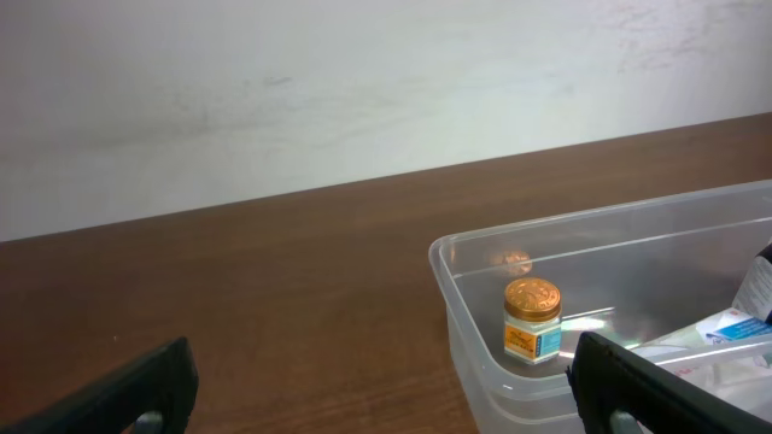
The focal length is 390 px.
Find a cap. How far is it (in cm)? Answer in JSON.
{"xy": [532, 294], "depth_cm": 28.2}
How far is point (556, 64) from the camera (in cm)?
60.6
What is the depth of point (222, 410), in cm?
29.1
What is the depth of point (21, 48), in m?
0.480
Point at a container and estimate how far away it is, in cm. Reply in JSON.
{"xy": [644, 261], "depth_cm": 31.5}
